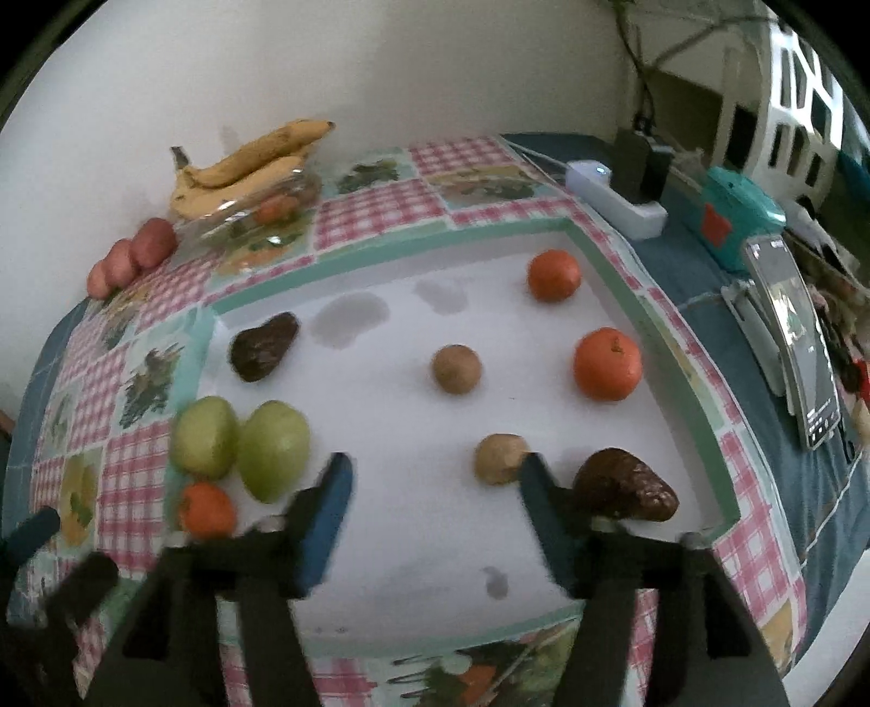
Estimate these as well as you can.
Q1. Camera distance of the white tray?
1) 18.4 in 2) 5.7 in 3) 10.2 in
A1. 2)

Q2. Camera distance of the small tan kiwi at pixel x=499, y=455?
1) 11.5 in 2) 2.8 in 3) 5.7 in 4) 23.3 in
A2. 3)

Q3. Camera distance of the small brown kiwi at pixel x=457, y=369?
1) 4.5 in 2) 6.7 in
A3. 2)

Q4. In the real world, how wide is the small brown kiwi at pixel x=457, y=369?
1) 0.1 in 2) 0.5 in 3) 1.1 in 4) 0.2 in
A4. 3)

